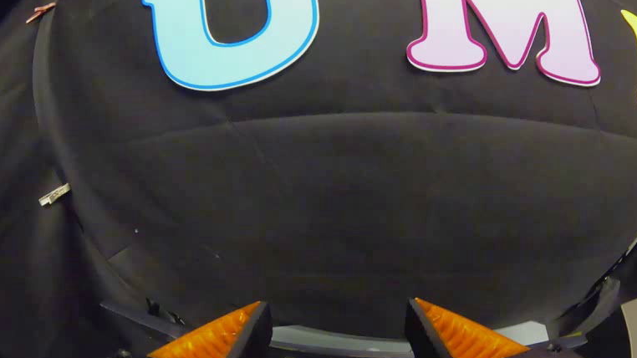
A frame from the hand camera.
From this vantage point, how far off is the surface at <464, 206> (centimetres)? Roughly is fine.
Roughly 41 cm.
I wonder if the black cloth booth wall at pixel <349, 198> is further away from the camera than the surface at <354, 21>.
Yes.
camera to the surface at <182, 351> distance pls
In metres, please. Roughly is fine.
Roughly 0.08 m.
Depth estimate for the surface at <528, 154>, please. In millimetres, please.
Roughly 345 mm.
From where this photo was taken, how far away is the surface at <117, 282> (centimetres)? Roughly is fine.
Roughly 64 cm.
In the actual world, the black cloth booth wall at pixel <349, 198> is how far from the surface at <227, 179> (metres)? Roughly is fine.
Roughly 0.21 m.
